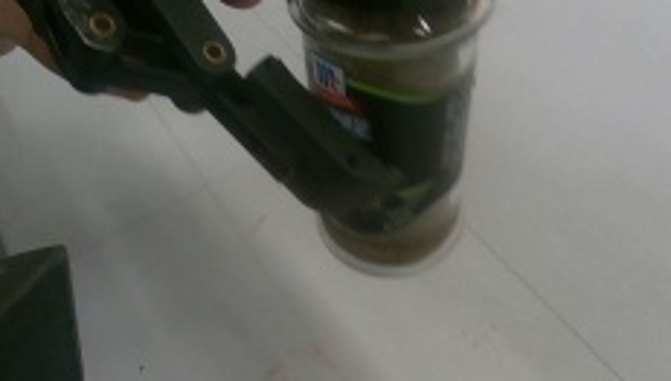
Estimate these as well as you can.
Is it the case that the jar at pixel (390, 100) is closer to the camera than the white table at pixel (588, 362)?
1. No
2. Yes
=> 2
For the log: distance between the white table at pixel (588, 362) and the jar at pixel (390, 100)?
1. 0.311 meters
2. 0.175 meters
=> 2
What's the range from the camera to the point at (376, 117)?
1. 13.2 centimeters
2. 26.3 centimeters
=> 1
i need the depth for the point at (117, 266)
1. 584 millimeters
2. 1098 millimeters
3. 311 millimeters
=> 3
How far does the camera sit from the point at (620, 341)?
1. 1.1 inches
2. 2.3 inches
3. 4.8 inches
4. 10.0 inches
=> 4
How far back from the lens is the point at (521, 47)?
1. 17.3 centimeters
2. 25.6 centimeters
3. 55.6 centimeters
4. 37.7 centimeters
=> 4
